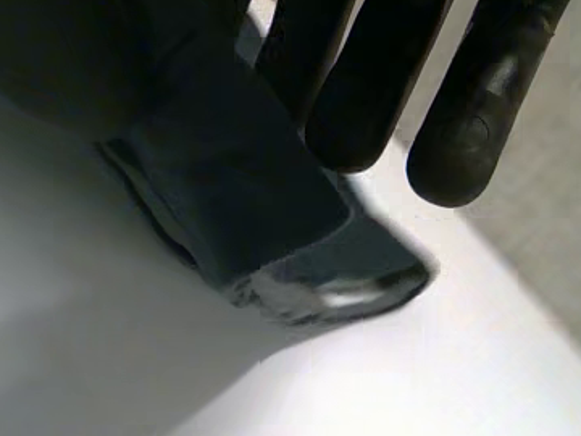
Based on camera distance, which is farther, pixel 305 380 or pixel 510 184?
pixel 510 184

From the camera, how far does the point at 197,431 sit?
0.26 metres

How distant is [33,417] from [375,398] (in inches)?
7.90

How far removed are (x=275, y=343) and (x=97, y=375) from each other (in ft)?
0.37

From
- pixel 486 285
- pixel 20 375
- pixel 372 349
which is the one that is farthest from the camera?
pixel 486 285

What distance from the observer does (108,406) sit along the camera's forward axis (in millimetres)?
240

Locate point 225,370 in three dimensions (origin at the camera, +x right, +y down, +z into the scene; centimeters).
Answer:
(-3.0, 7.0, 29.5)

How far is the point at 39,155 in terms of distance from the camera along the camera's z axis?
0.30 meters

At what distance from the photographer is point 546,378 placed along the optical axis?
55.5 centimetres

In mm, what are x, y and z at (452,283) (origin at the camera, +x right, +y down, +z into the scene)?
(138, 55, 555)

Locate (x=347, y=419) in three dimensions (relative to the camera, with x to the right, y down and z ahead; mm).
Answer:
(29, 102, 332)

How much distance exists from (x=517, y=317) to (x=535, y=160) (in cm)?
16.9

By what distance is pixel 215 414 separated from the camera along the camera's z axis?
0.899ft

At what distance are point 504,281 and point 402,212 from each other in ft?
0.49

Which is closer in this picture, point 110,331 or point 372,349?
point 110,331

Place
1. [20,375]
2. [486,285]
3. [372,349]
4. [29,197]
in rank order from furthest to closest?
[486,285] > [372,349] > [29,197] > [20,375]

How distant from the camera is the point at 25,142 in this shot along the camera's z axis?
0.30 m

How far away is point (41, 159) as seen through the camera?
301mm

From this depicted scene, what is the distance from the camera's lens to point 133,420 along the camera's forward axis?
24.3 centimetres

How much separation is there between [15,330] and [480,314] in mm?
414

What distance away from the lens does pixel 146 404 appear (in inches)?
9.93

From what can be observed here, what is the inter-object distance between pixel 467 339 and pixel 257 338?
9.00 inches
